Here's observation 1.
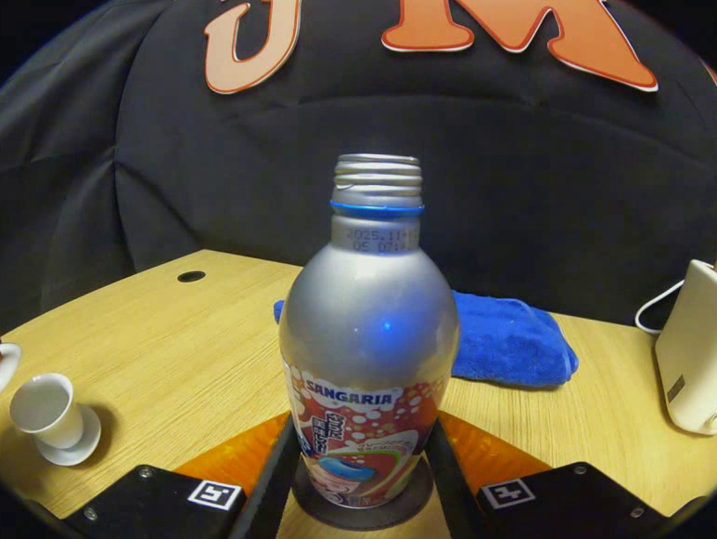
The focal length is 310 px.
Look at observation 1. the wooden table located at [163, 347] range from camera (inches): 9.9
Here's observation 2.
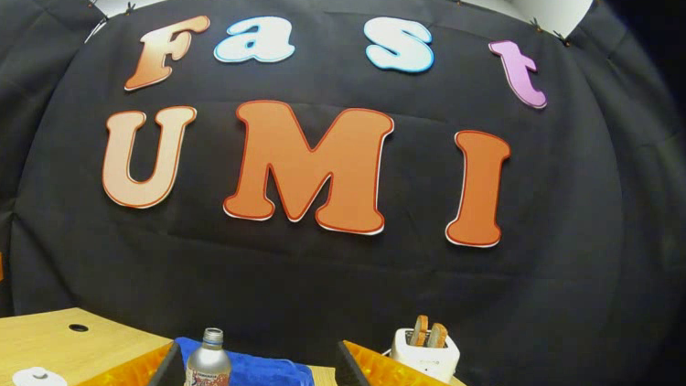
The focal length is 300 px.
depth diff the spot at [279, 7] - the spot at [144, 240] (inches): 9.1
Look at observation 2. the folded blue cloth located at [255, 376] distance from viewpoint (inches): 16.2
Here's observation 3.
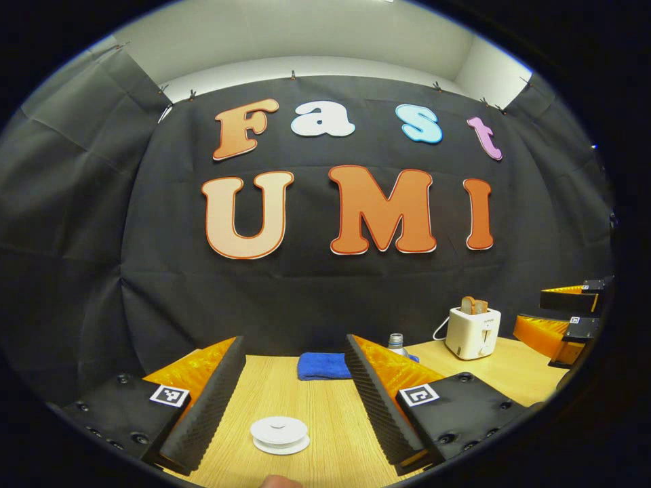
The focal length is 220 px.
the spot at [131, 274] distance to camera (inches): 20.5
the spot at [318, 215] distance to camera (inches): 26.0
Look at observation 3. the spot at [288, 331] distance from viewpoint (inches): 25.5
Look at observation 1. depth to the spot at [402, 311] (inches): 3.0
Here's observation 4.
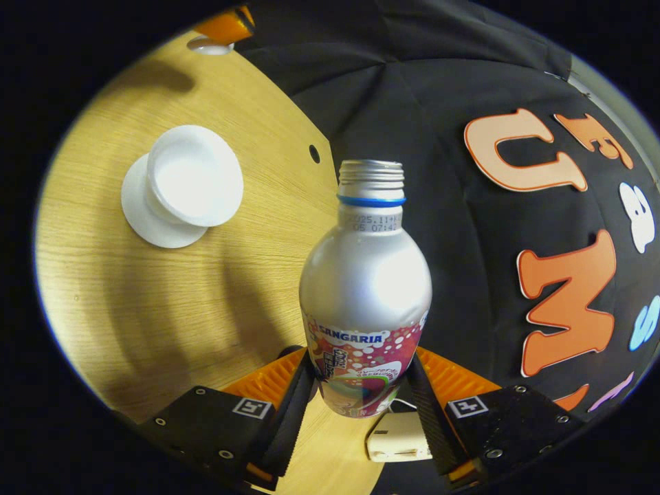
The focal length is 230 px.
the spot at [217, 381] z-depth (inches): 6.1
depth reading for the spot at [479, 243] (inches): 13.8
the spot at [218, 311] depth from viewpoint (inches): 7.7
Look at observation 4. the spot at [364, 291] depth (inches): 3.0
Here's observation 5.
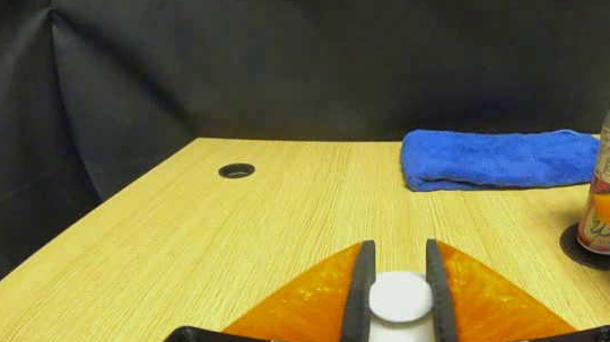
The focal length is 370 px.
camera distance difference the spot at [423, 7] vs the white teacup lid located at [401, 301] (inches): 13.7
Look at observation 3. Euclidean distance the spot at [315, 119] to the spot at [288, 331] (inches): 34.0
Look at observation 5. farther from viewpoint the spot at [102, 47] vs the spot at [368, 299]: spot at [102, 47]
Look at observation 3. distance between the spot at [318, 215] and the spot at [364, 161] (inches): 10.5
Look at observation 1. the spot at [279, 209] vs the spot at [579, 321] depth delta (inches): 5.3
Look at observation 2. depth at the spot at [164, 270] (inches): 21.8
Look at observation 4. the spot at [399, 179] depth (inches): 3.1
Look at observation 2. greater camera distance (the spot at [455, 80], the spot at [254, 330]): spot at [455, 80]
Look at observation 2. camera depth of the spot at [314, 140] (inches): 25.0
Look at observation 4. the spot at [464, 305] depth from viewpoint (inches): 14.0
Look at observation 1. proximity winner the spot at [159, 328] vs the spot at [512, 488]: spot at [512, 488]
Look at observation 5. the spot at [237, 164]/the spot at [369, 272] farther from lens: spot at [237, 164]
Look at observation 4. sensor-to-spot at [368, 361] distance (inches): 3.3
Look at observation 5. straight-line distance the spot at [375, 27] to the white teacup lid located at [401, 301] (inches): 19.6
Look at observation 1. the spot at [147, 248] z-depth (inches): 20.9
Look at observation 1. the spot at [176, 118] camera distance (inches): 16.9
